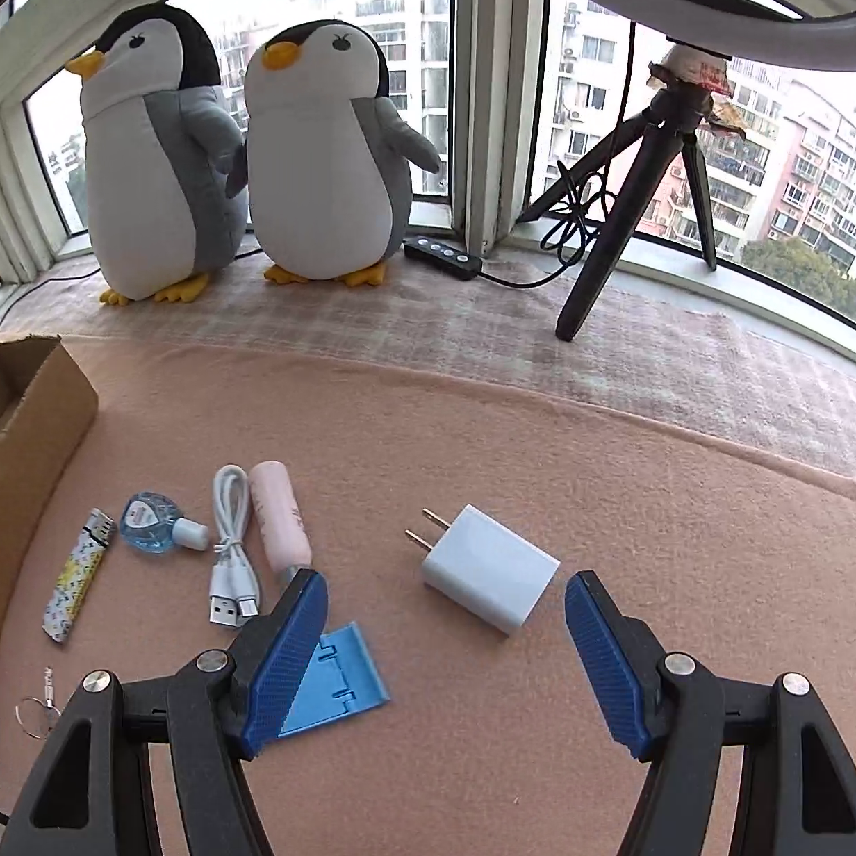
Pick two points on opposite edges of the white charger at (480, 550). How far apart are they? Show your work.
Physical size ≈ 3.6 cm
Edge pixels: (450, 598), (498, 523)
Apparent size = √((498 − 450)² + (598 − 523)²) = 89 px
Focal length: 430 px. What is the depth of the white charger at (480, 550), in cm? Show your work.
Depth = focal length × physical size ÷ apparent size = 430 × 3.6 ÷ 89 = 17.4 cm
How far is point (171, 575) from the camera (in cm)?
17.9
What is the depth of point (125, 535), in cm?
17.6
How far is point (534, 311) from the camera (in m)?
0.29
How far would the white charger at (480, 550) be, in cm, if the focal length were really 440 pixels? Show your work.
Depth = focal length × physical size ÷ apparent size = 440 × 3.6 ÷ 89 = 17.8 cm
